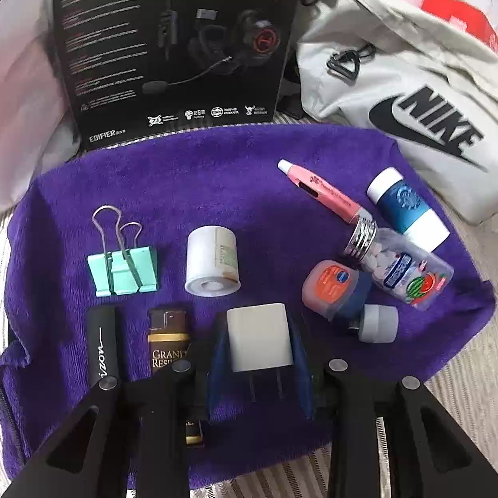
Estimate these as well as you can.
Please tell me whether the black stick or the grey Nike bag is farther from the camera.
The grey Nike bag
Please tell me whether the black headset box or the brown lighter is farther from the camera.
The black headset box
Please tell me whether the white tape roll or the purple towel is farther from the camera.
The purple towel
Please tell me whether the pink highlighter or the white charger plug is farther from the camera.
The pink highlighter
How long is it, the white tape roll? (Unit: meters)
0.040 meters
